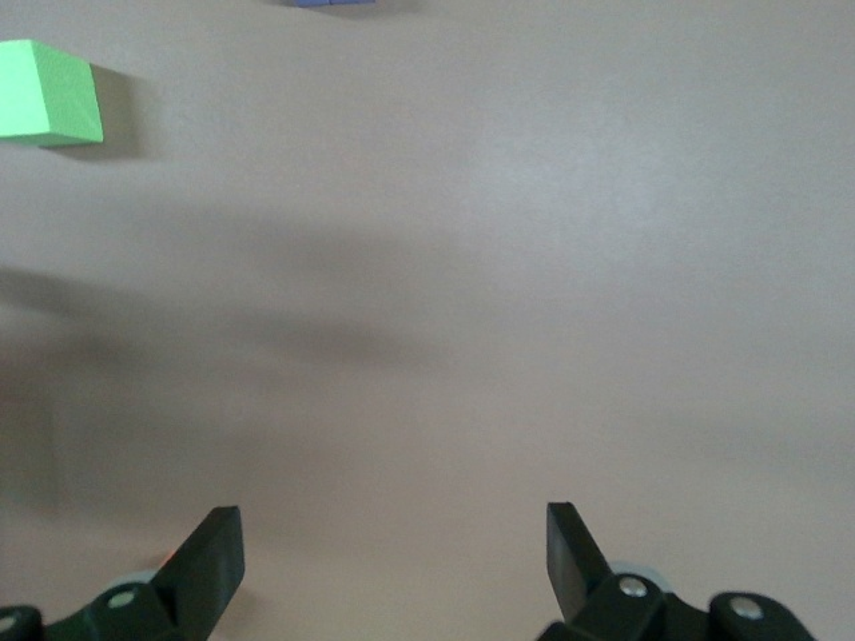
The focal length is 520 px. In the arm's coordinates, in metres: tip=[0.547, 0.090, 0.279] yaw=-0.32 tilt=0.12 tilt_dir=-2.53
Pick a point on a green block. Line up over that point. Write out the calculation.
Green block: pixel (48, 103)
Where the gripper would land: (437, 323)
Offset right in the image ≈ -0.268 m
Offset up in the image ≈ 0.171 m
Image right, in the arm's axes = (cos(yaw), sin(yaw)) = (cos(-0.32), sin(-0.32)) = (0.949, -0.315)
Image up, in the arm's axes = (-sin(yaw), cos(yaw)) = (0.315, 0.949)
Move = offset right × image right + offset up × image up = -0.268 × (0.949, -0.315) + 0.171 × (0.315, 0.949) = (-0.200, 0.247) m
Target = tip + move = (0.547, 0.090) + (-0.200, 0.247) = (0.347, 0.337) m
Length of the move = √((-0.200)² + 0.247²) = 0.318 m
Lined up already (within 0.02 m)? 0.318 ≥ 0.02, so no
